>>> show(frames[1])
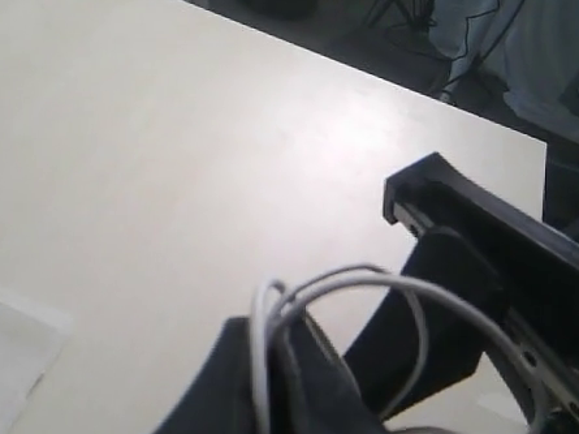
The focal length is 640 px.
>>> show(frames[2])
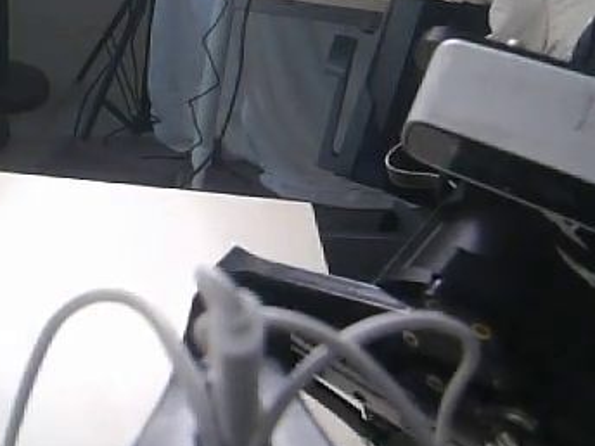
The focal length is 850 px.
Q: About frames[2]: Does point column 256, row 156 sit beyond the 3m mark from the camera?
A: Nope.
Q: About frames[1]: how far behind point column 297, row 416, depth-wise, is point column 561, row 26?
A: The gap is 1.955m.
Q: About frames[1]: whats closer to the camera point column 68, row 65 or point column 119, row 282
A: Point column 119, row 282 sits closer.
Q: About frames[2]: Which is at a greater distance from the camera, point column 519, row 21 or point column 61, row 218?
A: point column 519, row 21
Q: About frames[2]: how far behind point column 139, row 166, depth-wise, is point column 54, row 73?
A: About 0.539m.
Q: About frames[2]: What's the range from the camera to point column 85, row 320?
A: It's 0.691m away.
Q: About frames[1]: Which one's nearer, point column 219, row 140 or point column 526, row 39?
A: Point column 219, row 140 is closer.
